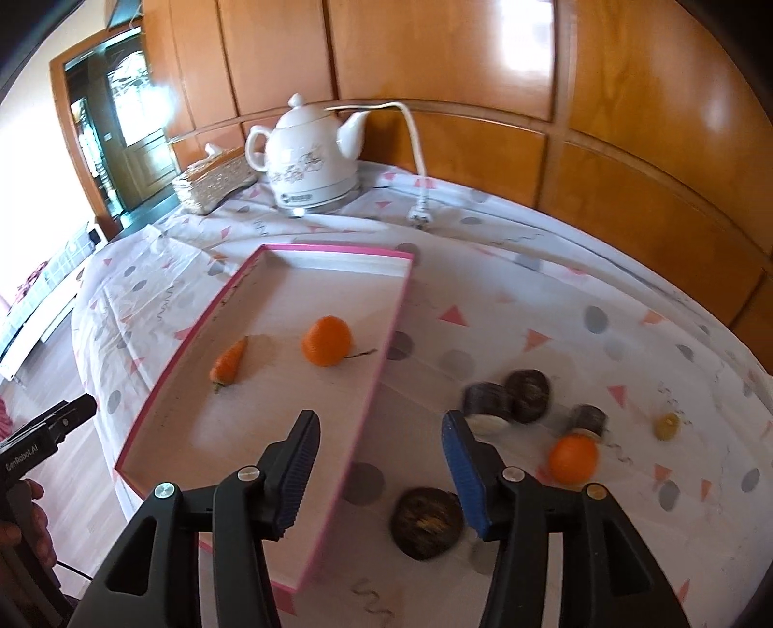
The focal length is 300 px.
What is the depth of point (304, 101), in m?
0.335
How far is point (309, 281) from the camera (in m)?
0.313
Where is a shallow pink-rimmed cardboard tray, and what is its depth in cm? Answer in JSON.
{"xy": [189, 437], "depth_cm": 20.4}
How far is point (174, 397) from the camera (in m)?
0.226
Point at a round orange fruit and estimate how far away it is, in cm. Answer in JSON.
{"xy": [326, 343], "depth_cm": 21.5}
